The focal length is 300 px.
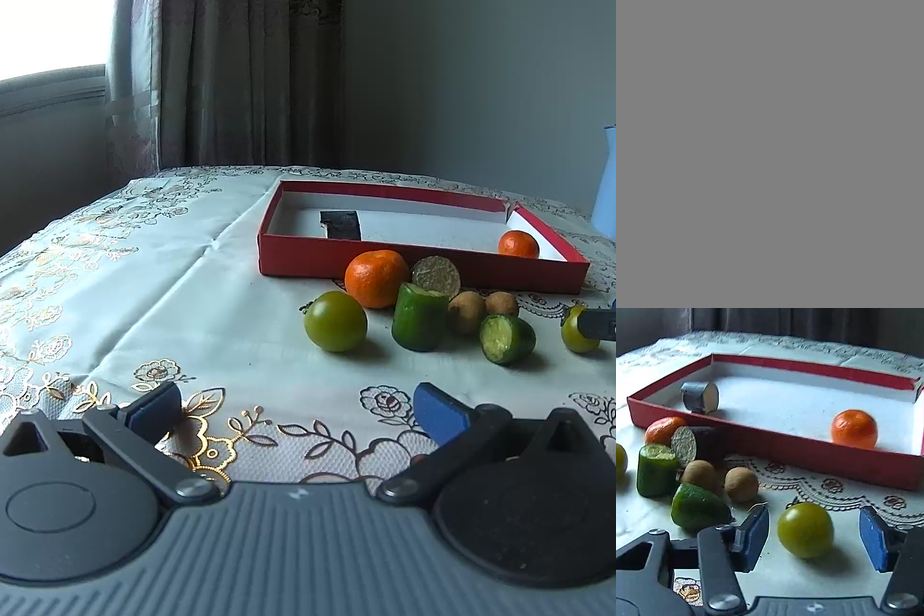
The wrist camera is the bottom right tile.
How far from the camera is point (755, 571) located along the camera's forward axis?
0.582 ft

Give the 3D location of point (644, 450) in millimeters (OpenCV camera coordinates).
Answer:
(-102, -8, 232)

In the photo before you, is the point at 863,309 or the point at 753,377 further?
the point at 863,309

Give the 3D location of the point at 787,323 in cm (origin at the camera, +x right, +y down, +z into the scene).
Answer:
(4.9, -48.2, 97.9)

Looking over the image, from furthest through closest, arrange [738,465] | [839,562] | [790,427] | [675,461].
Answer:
[790,427] → [738,465] → [675,461] → [839,562]

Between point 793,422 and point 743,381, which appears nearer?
point 793,422

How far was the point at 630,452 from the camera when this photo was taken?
0.950 ft

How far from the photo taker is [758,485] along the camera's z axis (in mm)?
229

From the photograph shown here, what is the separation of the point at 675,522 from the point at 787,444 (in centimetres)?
11.1

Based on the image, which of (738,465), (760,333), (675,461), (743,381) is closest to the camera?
(675,461)

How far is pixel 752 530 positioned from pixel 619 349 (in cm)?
100.7

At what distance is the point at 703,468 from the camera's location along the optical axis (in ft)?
0.746

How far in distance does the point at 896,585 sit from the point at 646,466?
0.210 metres

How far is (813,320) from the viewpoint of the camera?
1.022m

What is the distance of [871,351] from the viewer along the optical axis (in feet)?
1.947

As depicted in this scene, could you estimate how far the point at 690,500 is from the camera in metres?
0.194

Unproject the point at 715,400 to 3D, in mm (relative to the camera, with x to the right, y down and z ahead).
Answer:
(-66, -72, 351)

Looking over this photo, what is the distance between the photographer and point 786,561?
0.603ft

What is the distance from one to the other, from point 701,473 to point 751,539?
0.136 metres

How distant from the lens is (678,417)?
28.4cm

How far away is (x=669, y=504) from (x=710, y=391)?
0.159 m

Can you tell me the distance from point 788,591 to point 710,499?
0.078 metres

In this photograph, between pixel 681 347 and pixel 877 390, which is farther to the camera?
pixel 681 347
